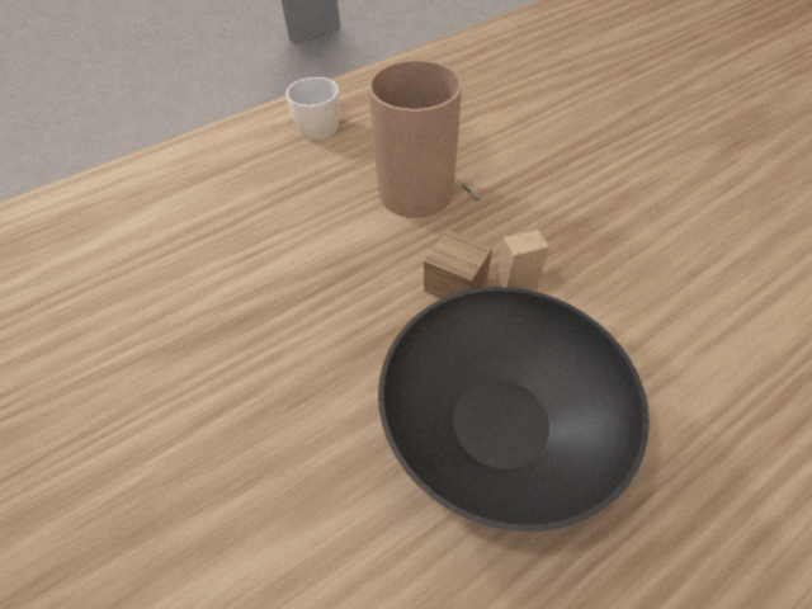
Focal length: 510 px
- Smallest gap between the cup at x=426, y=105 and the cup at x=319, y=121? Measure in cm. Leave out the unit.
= 8.6
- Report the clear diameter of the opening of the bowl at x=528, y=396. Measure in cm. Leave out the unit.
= 15.7
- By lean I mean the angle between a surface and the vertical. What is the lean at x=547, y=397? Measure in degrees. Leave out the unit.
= 58
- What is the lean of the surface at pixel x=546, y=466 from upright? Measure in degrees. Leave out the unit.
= 57
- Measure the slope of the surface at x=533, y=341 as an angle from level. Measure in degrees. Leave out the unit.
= 40
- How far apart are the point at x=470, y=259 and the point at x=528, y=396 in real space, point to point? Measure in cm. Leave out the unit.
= 11.2
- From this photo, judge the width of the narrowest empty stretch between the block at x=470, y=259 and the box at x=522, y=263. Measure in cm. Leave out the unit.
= 1.1
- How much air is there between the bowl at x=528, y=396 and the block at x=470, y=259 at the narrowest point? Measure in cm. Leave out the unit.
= 1.9
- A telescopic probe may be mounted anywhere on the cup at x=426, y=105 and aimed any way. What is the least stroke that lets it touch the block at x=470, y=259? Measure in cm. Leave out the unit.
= 5.5
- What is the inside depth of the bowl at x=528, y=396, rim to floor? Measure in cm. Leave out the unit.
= 4.6
